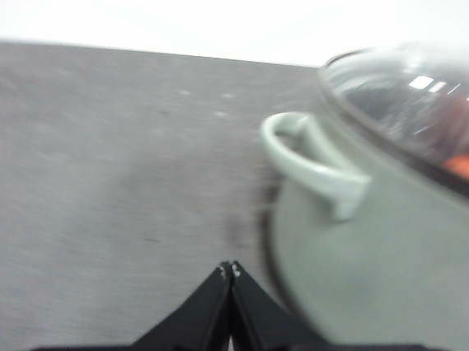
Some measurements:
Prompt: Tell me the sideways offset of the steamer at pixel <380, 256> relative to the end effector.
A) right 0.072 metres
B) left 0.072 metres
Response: A

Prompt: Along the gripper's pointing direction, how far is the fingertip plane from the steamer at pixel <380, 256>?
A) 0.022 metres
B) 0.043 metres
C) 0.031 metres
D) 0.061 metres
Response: B

